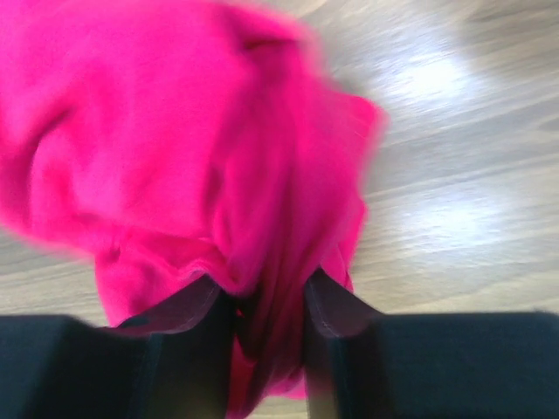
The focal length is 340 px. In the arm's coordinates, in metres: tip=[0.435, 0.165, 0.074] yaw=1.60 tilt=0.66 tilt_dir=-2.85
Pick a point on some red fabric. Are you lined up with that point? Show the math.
Red fabric: at (181, 144)
Where the gripper would land if it went straight down: (267, 256)
Gap right in the picture ≈ -0.033 m
Gap up in the picture ≈ 0.048 m
Picture right, in the arm's axes = (cos(yaw), sin(yaw)) = (cos(1.60), sin(1.60)) = (-0.029, 1.000)
Picture up, in the arm's axes = (-sin(yaw), cos(yaw)) = (-1.000, -0.029)
Move = gap right × picture right + gap up × picture up = -0.033 × (-0.029, 1.000) + 0.048 × (-1.000, -0.029) = (-0.047, -0.034) m
Target = tip + move = (0.435, 0.165) + (-0.047, -0.034) = (0.388, 0.131) m
Distance to move = √((-0.047)² + (-0.034)²) = 0.058 m
Lined up (within 0.02 m)? 0.058 ≥ 0.02, so no
